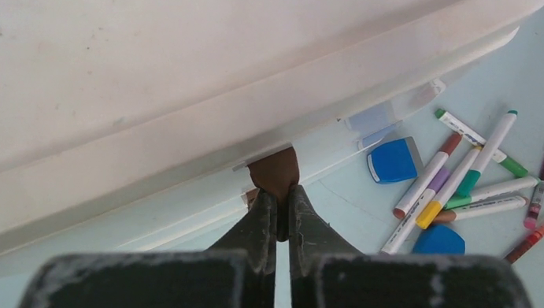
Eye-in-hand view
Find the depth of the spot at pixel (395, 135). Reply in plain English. It's about 14.8 inches away.
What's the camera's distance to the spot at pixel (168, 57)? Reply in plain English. About 4.8 inches from the camera.
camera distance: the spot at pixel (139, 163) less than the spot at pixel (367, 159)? yes
